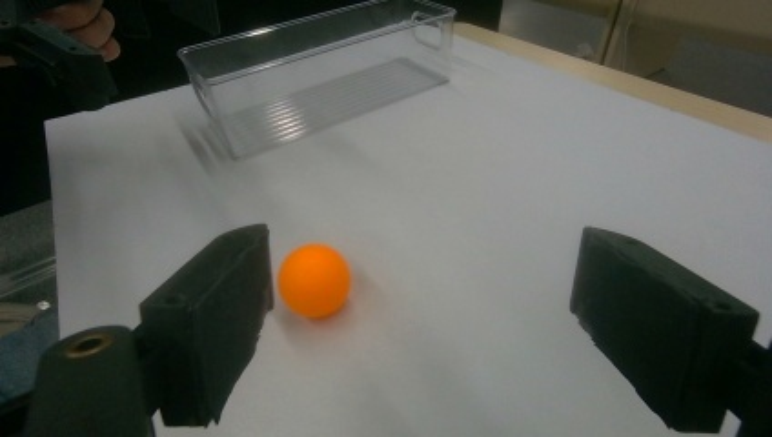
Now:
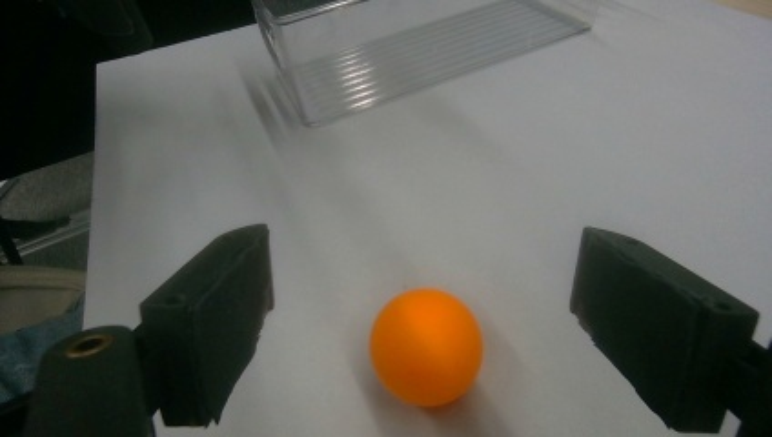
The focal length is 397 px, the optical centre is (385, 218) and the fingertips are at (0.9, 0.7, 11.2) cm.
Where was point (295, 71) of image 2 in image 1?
[224, 120]
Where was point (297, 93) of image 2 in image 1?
[226, 136]
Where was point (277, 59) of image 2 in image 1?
[209, 111]
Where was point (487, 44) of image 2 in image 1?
[373, 94]
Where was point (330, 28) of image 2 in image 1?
[249, 87]
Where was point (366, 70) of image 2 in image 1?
[280, 116]
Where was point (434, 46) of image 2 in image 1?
[333, 97]
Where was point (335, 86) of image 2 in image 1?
[257, 129]
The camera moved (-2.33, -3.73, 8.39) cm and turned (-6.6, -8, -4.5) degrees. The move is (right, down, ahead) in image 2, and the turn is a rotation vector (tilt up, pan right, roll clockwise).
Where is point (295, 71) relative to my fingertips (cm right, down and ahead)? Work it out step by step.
Match in image 1: (224, 120)
Lens distortion: small
With the camera's turn undone = (224, 120) rotated by (6.6, 8, 4.5) degrees = (291, 65)
Disparity in y = 65 − 71 = -6 px, too small to triangulate
Estimated depth ≈ 24.5 cm
Right of the camera = (x − centre x) × depth ÷ focal length = (295 − 385) × 24.5 ÷ 397 = -5.6 cm
Down from the camera = (y − centre y) × depth ÷ focal length = (71 − 218) × 24.5 ÷ 397 = -9.1 cm
Offset = (right, down, depth) − fingertips = (-5.6, -9.1, 24.5) − (0.9, 0.7, 11.2) = (-6.5, -9.8, 13.3) cm
Is that point where the fingertips would close? no
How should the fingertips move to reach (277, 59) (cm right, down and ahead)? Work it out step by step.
Match in image 1: (209, 111)
Lens distortion: small
With the camera's turn undone = (209, 111) rotated by (6.6, 8, 4.5) degrees = (277, 55)
Disparity in y = 55 − 59 = -4 px, too small to triangulate
Estimated depth ≈ 25.0 cm
Right of the camera = (x − centre x) × depth ÷ focal length = (277 − 385) × 25.0 ÷ 397 = -6.8 cm
Down from the camera = (y − centre y) × depth ÷ focal length = (59 − 218) × 25.0 ÷ 397 = -10.0 cm
Offset = (right, down, depth) − fingertips = (-6.8, -10.0, 25.0) − (0.9, 0.7, 11.2) = (-7.7, -10.7, 13.8) cm
Is that point where the fingertips would close? no
